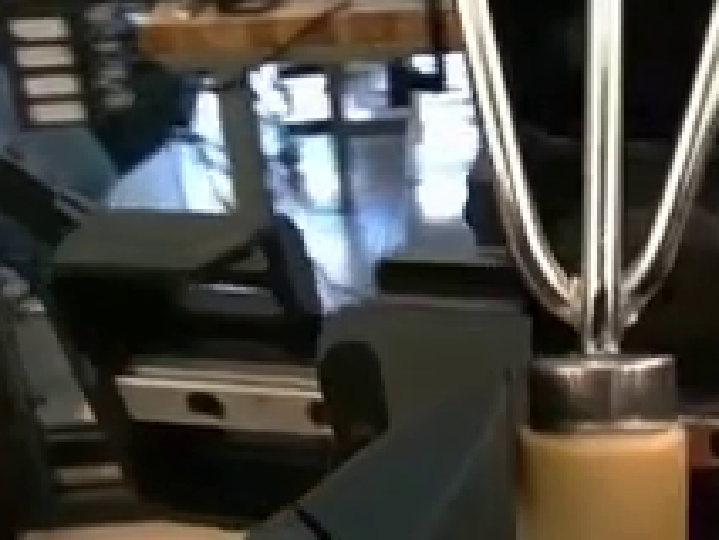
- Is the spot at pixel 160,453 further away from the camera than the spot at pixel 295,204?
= no
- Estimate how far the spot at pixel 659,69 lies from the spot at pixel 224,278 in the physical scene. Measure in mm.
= 67
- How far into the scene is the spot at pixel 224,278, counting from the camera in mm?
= 162
